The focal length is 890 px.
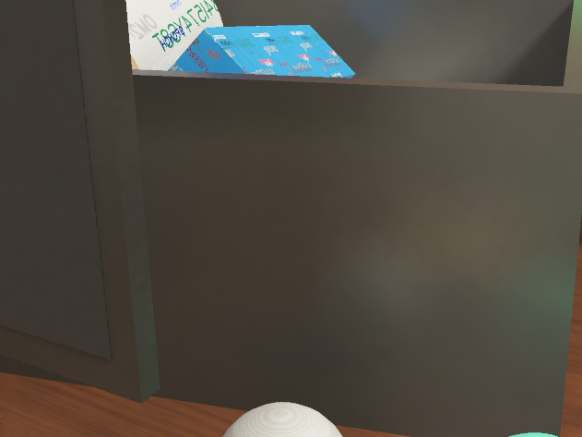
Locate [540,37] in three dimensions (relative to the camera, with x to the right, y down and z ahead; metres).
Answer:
(0.174, -0.127, 0.622)

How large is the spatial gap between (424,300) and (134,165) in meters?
0.21

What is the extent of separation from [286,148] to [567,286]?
0.442 ft

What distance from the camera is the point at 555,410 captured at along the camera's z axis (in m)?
0.40

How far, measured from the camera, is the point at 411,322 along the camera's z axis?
40.6 cm

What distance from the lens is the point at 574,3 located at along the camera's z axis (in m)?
0.59

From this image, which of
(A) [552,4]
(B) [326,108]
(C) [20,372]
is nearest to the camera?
(B) [326,108]

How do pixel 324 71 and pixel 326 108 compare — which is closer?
pixel 326 108

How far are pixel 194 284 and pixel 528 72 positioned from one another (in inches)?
12.75

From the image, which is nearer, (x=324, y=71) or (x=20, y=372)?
(x=20, y=372)

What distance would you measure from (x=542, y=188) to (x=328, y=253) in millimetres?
99

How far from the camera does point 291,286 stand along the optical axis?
41.8 centimetres

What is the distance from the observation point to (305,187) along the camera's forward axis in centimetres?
39.8

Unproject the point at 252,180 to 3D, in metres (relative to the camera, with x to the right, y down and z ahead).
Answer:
(-0.018, -0.017, 0.405)

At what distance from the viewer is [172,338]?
0.45m

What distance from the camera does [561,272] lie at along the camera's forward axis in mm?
376

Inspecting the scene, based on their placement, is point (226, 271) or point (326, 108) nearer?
point (326, 108)

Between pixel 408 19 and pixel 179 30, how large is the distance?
20.3 centimetres

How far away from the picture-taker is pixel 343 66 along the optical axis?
1.986 ft

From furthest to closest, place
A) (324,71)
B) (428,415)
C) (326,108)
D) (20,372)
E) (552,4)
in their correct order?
(552,4) → (324,71) → (20,372) → (428,415) → (326,108)

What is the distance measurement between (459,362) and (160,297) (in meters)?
0.15

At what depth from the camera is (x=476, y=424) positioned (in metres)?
0.41

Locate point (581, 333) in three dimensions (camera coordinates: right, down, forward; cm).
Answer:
(16.9, 6.7, 51.8)
